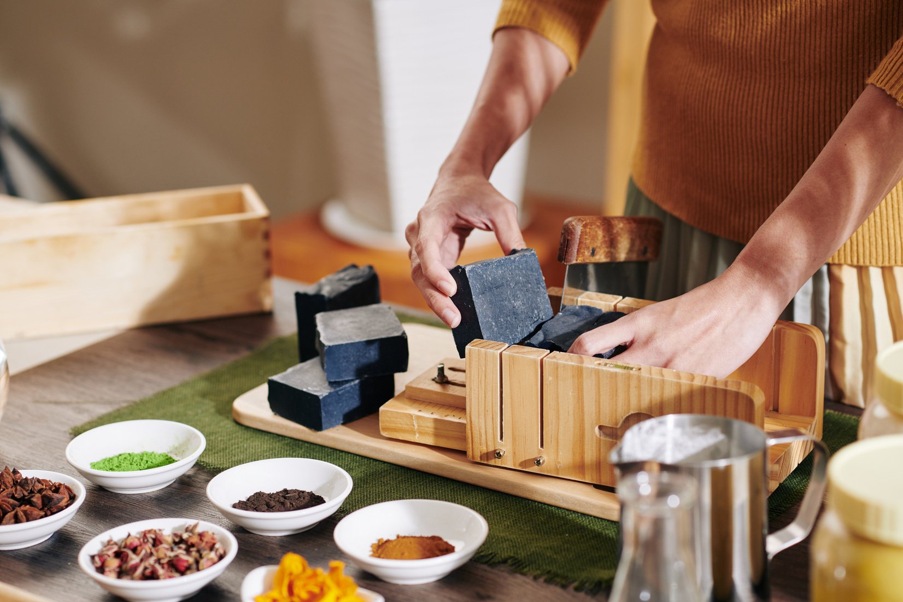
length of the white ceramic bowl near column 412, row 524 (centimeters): 9.6
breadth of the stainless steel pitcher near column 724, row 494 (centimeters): 7.9
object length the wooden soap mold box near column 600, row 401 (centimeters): 30.3
